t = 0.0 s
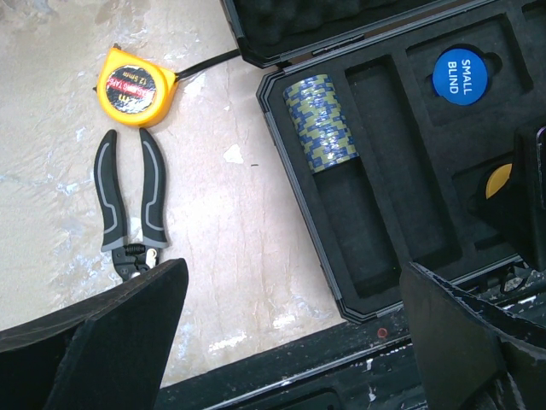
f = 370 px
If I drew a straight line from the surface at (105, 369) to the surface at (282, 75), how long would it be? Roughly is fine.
Around 24 cm.

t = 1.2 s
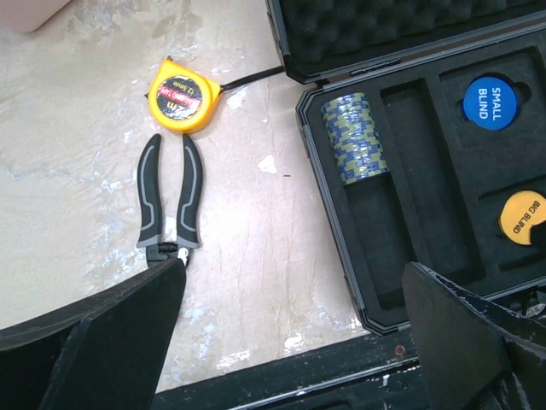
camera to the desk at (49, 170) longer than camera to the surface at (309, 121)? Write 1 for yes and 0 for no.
1

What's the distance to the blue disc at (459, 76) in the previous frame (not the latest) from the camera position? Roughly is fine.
About 30 cm from the camera.

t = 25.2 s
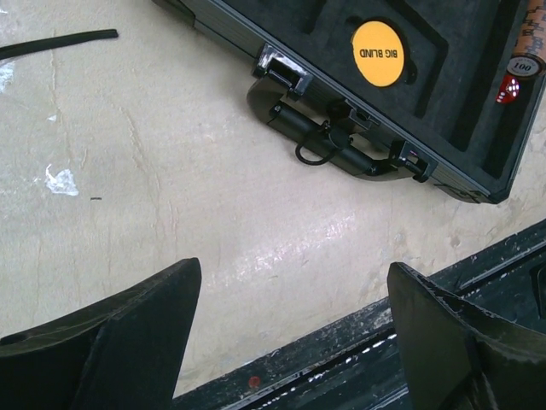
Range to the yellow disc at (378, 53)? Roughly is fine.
Roughly 27 cm from the viewpoint.

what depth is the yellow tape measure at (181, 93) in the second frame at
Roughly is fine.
Close to 34 cm.

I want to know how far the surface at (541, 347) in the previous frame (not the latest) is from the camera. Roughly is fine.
About 6 cm.

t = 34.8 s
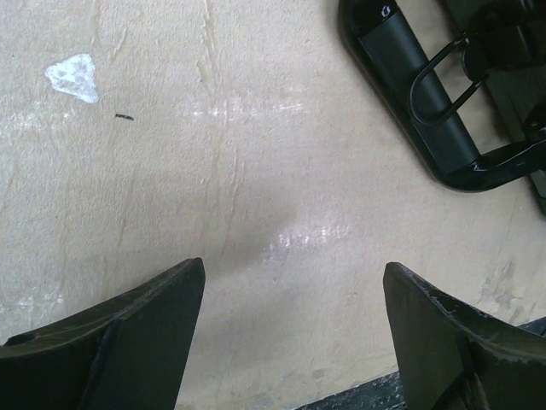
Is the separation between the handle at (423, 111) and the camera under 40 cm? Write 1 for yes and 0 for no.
1

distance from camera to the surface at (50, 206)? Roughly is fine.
The depth is 15 cm.

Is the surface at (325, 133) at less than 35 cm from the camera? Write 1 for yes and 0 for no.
1

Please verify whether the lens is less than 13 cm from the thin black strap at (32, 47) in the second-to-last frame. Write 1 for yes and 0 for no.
0

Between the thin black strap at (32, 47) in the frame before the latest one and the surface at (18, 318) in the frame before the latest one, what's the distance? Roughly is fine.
Around 17 cm, point to point.

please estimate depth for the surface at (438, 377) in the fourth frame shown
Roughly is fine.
The surface at (438, 377) in the fourth frame shown sits about 8 cm away.

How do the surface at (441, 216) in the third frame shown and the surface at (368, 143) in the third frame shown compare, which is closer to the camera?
Looks like the surface at (368, 143) in the third frame shown.

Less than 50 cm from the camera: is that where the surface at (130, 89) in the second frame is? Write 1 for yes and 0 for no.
1

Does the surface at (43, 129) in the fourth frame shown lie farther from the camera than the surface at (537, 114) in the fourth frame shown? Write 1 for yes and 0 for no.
0

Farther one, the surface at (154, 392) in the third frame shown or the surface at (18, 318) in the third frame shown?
The surface at (18, 318) in the third frame shown, I'd say.

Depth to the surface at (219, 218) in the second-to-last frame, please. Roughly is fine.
The surface at (219, 218) in the second-to-last frame sits about 29 cm away.

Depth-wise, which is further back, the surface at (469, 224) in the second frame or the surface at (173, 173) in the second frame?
the surface at (173, 173) in the second frame

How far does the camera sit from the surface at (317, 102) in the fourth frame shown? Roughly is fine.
Depth: 18 cm.

